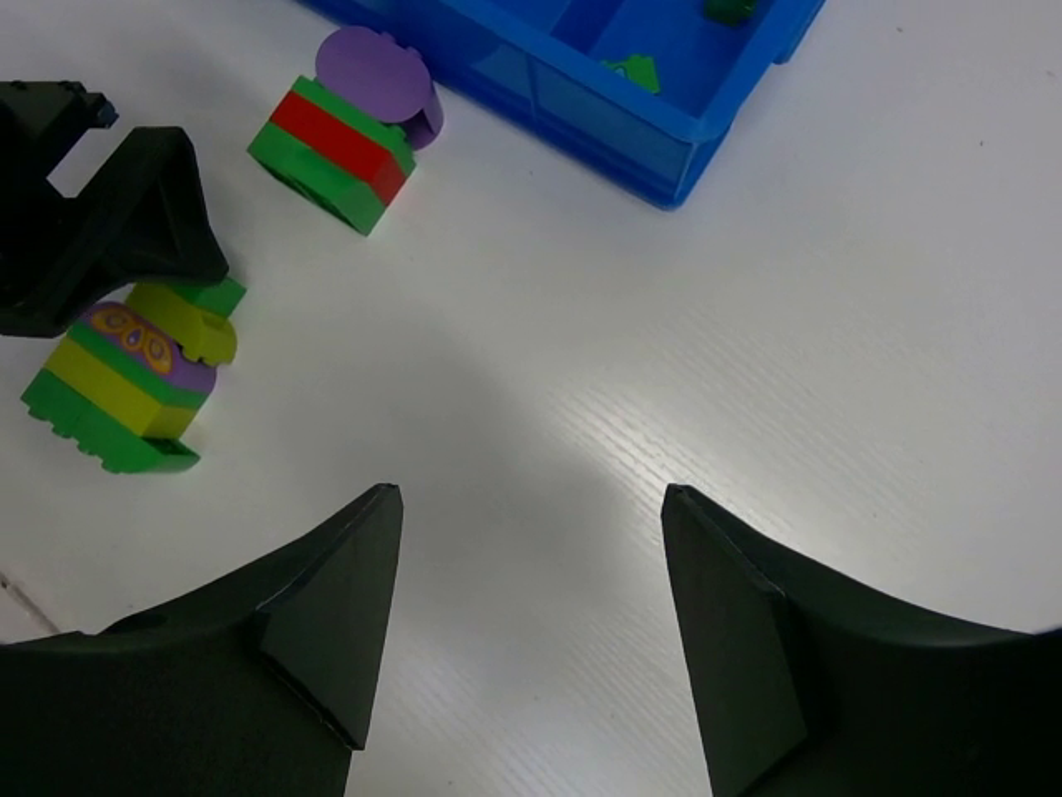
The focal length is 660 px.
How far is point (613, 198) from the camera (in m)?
0.339
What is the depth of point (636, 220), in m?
0.337
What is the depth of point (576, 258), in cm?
33.7
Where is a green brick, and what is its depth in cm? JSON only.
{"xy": [304, 170], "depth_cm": 30.7}
